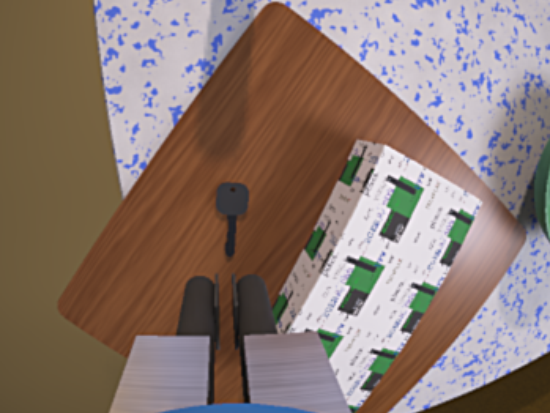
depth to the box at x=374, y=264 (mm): 253
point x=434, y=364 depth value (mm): 352
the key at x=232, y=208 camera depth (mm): 276
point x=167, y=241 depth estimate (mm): 277
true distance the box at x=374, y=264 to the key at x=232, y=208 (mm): 107
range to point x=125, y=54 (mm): 242
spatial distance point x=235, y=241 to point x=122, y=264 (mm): 89
